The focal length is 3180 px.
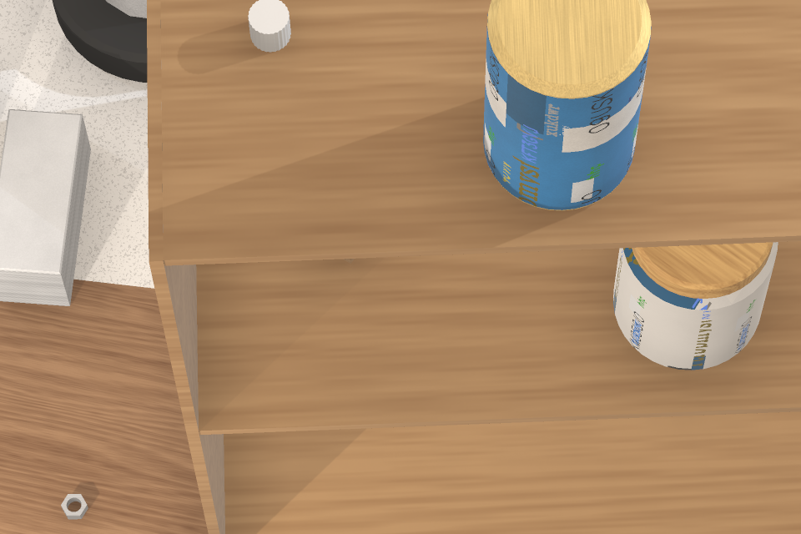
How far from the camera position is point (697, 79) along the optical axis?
1402 mm

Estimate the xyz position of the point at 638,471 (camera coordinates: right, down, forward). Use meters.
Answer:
(0.135, 0.116, 1.800)

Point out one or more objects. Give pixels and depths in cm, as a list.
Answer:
- can [563, 97]: 126.9 cm
- cap [269, 25]: 139.4 cm

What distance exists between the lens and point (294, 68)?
1.405 m

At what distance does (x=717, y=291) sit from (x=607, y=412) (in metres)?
0.115

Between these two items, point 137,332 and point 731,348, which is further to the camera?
point 137,332

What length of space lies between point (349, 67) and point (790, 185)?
0.201 meters

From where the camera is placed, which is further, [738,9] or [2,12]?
[2,12]

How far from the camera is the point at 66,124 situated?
1.836 m

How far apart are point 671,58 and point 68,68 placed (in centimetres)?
59.4

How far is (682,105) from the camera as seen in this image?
1.397 m

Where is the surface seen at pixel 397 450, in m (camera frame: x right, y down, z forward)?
(-0.002, 0.104, 1.806)

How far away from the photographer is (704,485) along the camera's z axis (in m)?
1.796

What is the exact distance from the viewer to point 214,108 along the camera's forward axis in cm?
139.9

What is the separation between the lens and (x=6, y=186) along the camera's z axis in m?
1.821

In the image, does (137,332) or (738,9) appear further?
(137,332)

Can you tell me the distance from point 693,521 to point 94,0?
0.468m

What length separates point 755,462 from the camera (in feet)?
5.909
